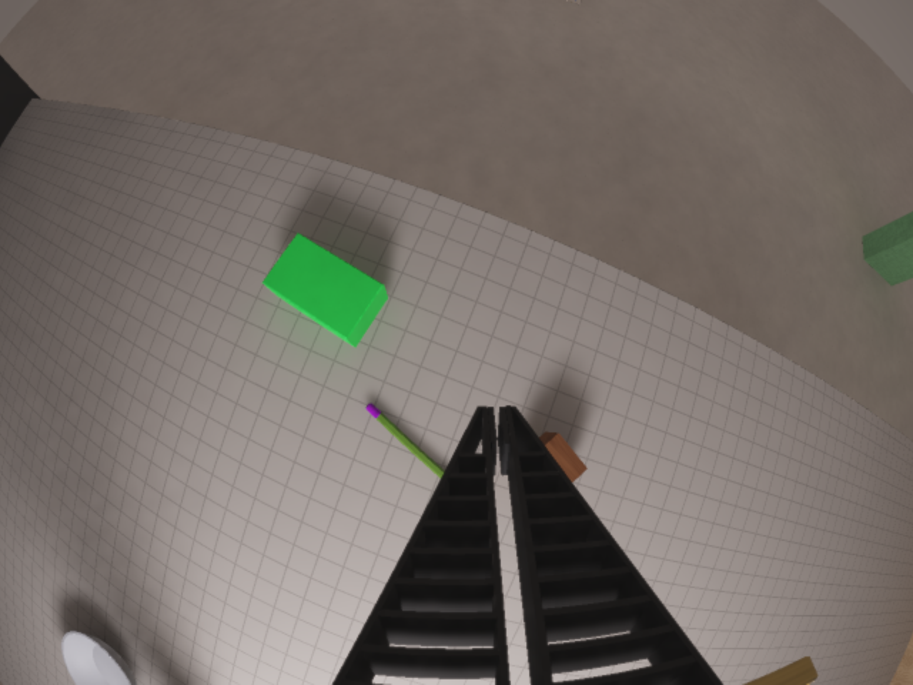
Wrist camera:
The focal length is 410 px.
> Which direction, left or right, aligns the end effector with the block seen at (327, 288)?
left
> Report the pencil seen at (404, 440)'s offset above or below the gripper's aim line in the gripper's frame. In mm, please.
down 135 millimeters
> Give me the fingertip distance to the spot at pixel (206, 221). In mm, please.
378 millimeters
